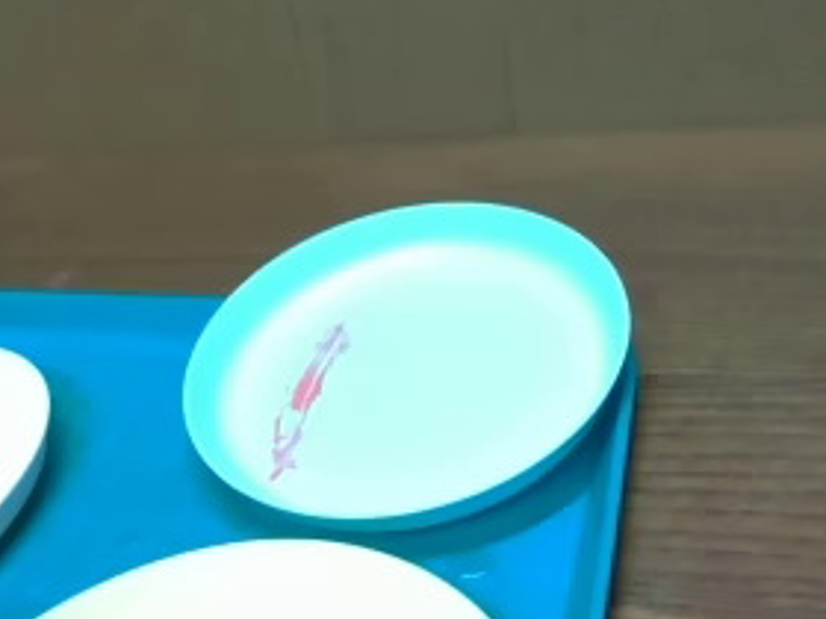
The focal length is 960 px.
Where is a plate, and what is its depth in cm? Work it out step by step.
Pixel: (405, 364)
Endpoints: (188, 422), (629, 312)
Size in the image = √((629 - 188)² + (422 - 312)²) = 455 px
Real size ≈ 18.2 cm
Distance = focal length · real size / size in the image = 960 · 18.2 / 455 = 38.4 cm
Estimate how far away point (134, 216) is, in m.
0.634
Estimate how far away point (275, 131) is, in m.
0.712
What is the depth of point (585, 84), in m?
0.625
